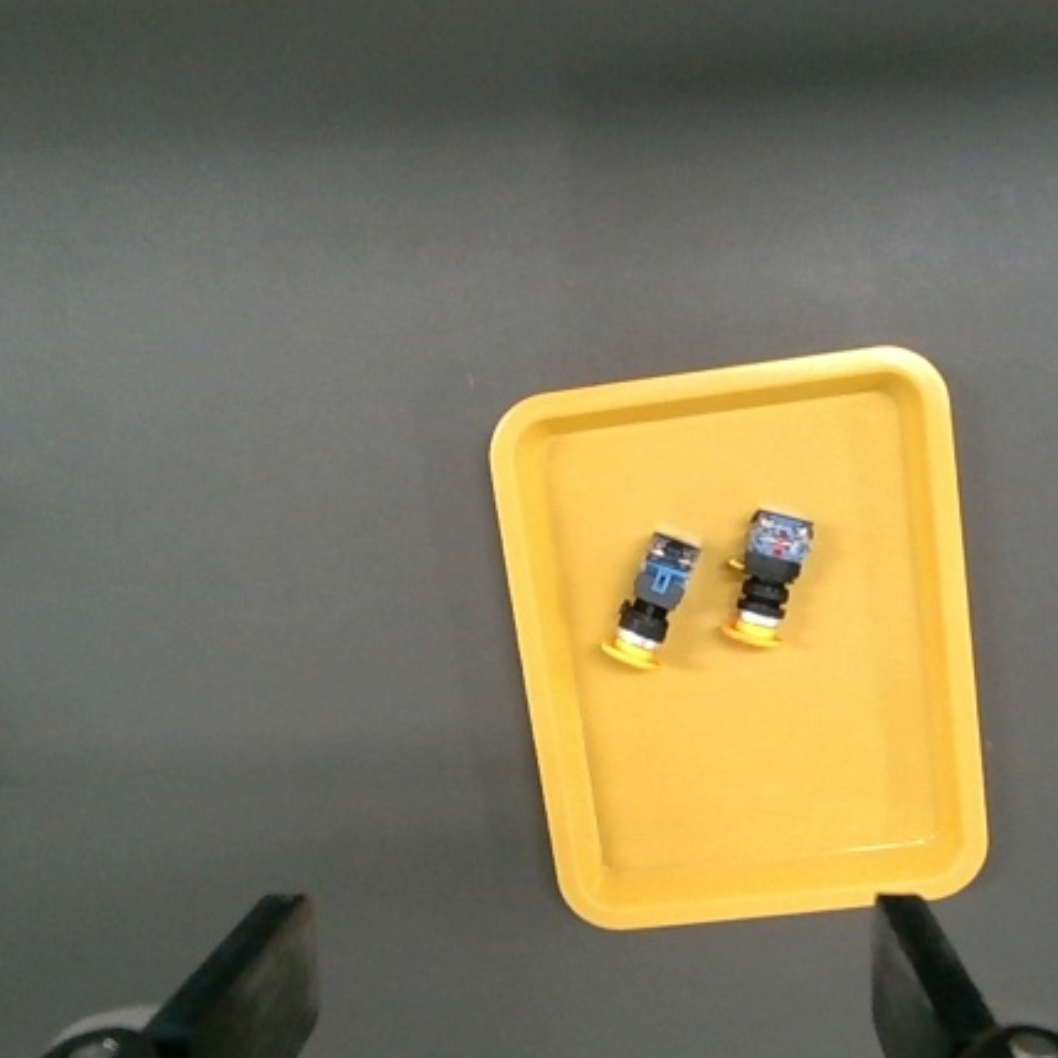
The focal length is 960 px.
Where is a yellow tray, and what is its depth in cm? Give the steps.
Pixel: (738, 780)
Opposite edges: (712, 372), (776, 913)
Apparent size = sqrt((776 - 712)^2 + (913 - 372)^2) = 545 px
Physical size ≈ 33.4 cm
Depth = focal length * physical size / apparent size = 960 * 33.4 / 545 = 58.8 cm
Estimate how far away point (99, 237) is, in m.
0.59
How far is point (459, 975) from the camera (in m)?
0.65
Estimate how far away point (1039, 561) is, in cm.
57.4
